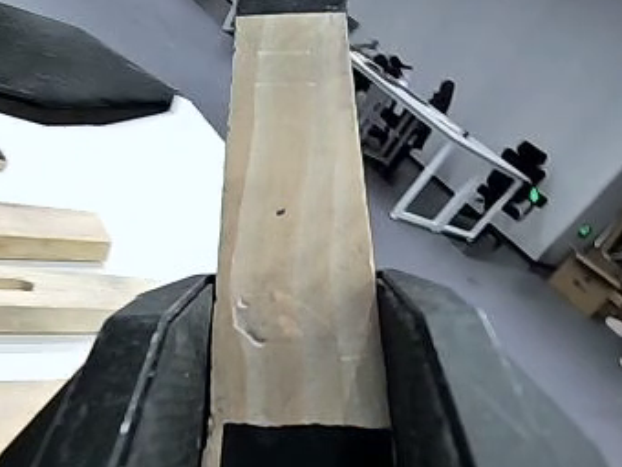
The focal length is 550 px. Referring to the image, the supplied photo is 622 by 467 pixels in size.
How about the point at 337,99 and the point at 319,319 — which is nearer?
the point at 319,319

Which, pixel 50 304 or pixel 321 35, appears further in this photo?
pixel 50 304

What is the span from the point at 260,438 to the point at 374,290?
0.100 feet

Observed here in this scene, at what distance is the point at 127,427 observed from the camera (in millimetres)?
56

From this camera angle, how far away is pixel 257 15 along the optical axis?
5.10 inches

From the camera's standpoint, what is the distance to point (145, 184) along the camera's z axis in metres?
0.51

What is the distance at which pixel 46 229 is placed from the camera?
34.4cm

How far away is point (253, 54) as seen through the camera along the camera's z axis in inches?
4.86

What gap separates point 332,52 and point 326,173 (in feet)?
0.11

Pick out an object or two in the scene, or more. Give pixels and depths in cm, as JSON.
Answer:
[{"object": "crossbar", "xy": [291, 200], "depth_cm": 10.2}]

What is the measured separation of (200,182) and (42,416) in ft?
1.77

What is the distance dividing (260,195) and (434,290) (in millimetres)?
37

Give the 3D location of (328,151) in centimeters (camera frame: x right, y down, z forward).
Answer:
(0.3, -1.6, 10.8)

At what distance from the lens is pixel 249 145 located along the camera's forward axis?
0.363 ft

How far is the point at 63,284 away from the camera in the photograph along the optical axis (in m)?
0.31

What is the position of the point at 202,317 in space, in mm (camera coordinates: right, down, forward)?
(-17, 13, 86)

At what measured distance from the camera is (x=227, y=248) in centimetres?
9.7

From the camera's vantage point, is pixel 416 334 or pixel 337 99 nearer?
pixel 416 334
